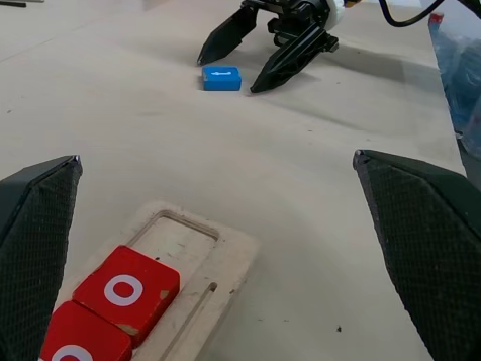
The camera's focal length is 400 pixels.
Prompt: how wide would u say the red block at <131, 288> is
Response: 3.1 centimeters

